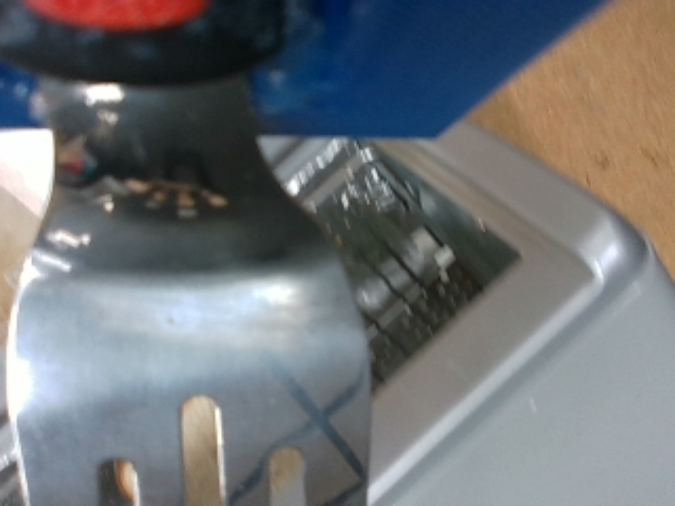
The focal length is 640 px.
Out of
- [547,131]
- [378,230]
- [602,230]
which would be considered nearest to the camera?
[602,230]

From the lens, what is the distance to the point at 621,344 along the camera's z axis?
0.642 ft

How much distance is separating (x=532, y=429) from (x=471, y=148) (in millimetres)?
96

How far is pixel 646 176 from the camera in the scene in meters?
0.504

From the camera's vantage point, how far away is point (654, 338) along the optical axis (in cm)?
20.0

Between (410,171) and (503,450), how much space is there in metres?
0.111

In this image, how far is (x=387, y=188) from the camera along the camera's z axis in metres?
0.344

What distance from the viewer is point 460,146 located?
0.759 ft

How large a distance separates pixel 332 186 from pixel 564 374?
6.53 inches

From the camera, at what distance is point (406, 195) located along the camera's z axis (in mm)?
336

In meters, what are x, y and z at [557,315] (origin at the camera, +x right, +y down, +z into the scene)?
(0.061, 0.019, 0.188)

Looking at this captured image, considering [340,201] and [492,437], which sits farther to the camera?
[340,201]

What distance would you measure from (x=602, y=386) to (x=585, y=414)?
0.010 m

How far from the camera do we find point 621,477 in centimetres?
22.1

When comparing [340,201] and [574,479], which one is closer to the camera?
[574,479]

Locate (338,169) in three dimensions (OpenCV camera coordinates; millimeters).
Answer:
(-4, -40, 316)

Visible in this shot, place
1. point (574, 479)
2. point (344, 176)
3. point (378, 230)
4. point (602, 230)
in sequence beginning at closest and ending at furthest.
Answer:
point (602, 230) → point (574, 479) → point (344, 176) → point (378, 230)

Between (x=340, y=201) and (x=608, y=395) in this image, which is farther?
(x=340, y=201)

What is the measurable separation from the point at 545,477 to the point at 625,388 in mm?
38

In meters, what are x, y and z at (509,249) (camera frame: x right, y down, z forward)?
(0.053, 0.000, 0.212)

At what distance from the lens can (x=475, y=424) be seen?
0.623 feet

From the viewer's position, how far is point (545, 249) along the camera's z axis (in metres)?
0.197

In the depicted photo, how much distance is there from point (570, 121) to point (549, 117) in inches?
0.74
